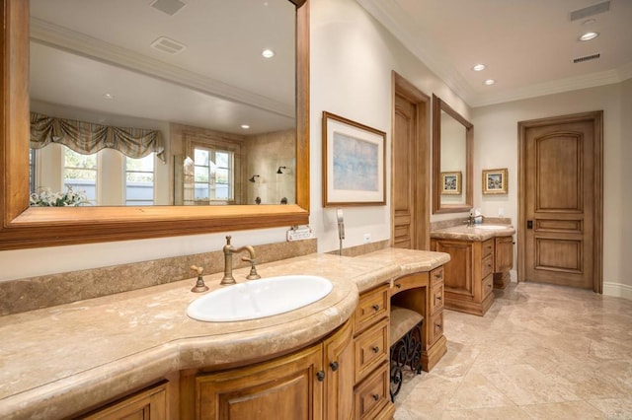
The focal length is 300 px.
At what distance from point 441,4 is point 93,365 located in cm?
336

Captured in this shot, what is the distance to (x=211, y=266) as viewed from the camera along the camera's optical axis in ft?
4.79

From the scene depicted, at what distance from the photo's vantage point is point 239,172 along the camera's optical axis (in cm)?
161

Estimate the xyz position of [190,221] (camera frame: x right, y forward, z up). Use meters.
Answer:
(-0.56, 1.36, -0.05)

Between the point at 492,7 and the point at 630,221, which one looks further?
the point at 630,221

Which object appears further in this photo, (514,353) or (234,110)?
(514,353)

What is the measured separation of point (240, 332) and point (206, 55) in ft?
4.17

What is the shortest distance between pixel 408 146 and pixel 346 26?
158 cm

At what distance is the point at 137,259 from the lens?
48.3 inches

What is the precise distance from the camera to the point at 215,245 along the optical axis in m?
1.50

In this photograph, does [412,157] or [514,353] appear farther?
[412,157]

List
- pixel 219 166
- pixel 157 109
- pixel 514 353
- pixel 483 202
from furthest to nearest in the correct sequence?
pixel 483 202 → pixel 514 353 → pixel 219 166 → pixel 157 109

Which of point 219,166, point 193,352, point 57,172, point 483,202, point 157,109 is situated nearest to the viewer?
point 193,352

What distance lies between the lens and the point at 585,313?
3459 mm

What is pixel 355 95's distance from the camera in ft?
7.92

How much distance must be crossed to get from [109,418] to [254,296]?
2.25 feet

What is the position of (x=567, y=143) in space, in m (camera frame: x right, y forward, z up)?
(3.71, 4.48, 0.98)

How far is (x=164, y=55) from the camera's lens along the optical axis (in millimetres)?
1287

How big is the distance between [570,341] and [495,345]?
71cm

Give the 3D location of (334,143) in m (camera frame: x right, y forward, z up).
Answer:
(0.13, 2.17, 0.48)

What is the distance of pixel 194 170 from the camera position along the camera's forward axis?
1405mm

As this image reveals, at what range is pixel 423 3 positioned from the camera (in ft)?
8.73

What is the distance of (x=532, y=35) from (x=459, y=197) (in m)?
2.13
